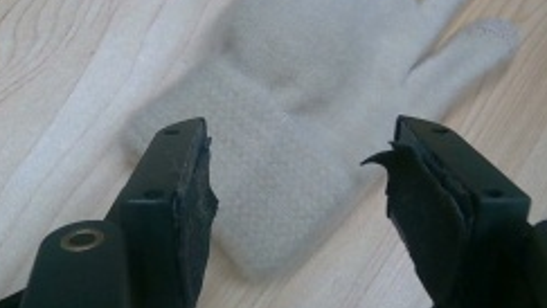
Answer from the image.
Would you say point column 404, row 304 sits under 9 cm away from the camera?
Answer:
no
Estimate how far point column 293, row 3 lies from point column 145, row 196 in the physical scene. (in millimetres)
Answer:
roughly 124 mm
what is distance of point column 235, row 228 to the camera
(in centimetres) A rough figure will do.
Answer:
roughly 16 cm
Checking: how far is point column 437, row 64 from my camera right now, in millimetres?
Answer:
roughly 211 mm
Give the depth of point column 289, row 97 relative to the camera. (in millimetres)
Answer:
roughly 179 mm
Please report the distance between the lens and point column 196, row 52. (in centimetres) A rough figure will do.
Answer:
roughly 20 cm
